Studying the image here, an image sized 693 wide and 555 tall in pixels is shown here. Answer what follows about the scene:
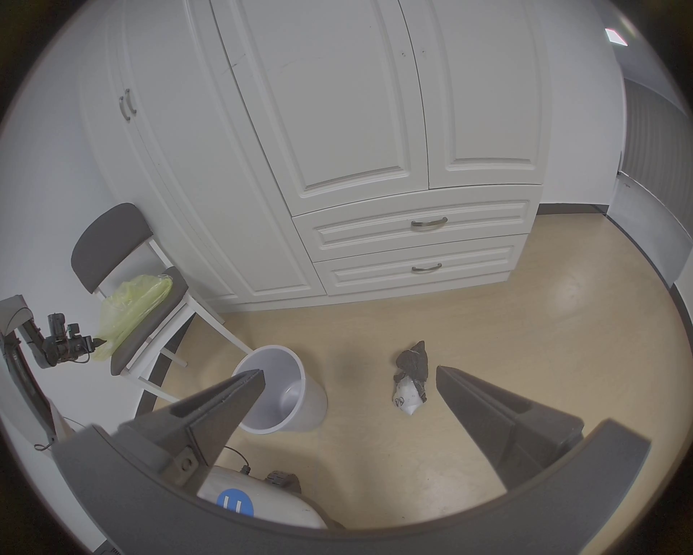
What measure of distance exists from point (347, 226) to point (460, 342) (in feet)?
1.799

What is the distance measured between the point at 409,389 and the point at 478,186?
0.594 meters

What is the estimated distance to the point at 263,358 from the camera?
19.11 inches

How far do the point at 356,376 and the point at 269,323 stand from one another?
497 millimetres

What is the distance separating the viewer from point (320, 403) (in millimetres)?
478

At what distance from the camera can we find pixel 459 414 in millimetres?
66

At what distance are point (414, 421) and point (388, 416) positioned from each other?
3.06 inches

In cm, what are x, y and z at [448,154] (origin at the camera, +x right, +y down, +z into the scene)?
(25.5, -30.8, 37.7)

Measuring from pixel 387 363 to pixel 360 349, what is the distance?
11.1 centimetres

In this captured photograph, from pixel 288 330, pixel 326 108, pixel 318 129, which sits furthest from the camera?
pixel 288 330

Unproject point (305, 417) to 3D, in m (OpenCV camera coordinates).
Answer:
(-0.100, 0.337, 0.386)

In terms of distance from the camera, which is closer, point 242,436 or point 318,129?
point 318,129

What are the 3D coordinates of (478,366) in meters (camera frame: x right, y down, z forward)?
(0.434, 0.288, 0.495)

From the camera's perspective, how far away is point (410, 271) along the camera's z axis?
0.660 metres

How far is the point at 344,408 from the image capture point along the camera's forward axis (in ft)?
1.713

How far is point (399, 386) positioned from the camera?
488 millimetres

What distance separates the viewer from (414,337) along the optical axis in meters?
0.637

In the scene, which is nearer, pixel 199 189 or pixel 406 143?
pixel 406 143

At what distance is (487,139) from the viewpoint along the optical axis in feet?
1.076

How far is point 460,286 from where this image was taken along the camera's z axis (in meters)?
0.708

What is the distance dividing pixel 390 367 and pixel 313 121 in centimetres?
73.5

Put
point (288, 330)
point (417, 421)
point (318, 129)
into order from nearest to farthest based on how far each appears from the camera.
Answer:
point (318, 129) < point (417, 421) < point (288, 330)

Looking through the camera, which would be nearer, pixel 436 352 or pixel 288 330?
pixel 436 352
